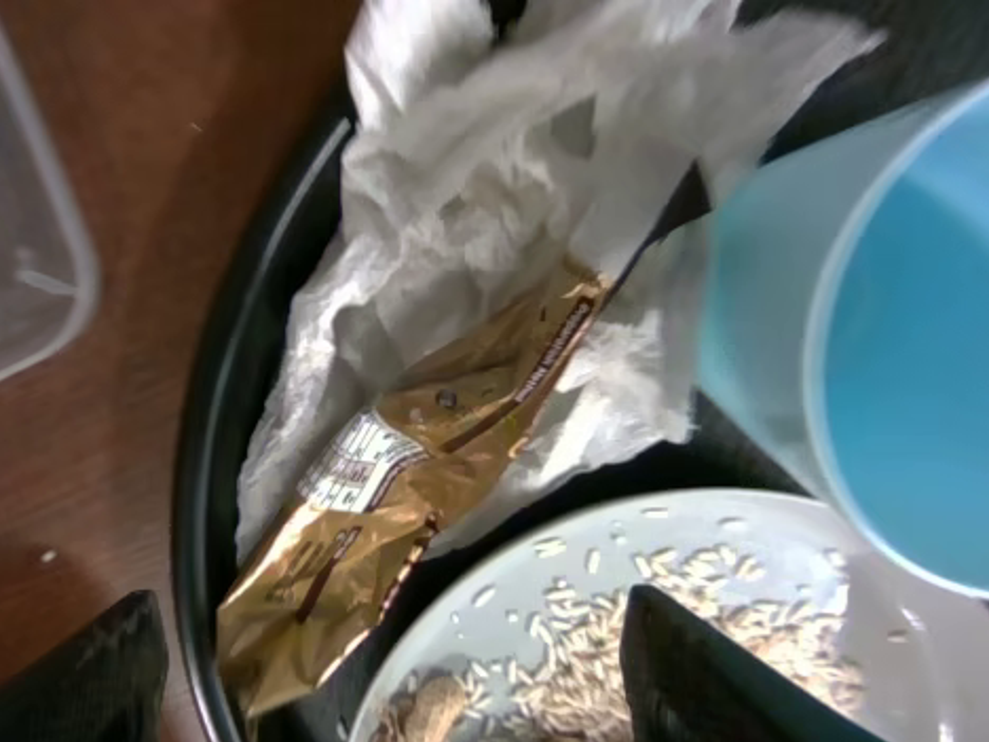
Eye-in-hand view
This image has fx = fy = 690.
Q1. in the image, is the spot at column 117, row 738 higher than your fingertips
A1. No.

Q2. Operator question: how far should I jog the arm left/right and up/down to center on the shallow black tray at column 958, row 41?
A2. Right by 135 mm / up by 74 mm.

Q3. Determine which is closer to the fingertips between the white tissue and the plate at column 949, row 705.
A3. The white tissue.

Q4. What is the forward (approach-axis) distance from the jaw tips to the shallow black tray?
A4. 113 mm.

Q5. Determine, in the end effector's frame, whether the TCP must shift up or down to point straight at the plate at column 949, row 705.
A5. Down.

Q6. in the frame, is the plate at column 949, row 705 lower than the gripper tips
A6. Yes.

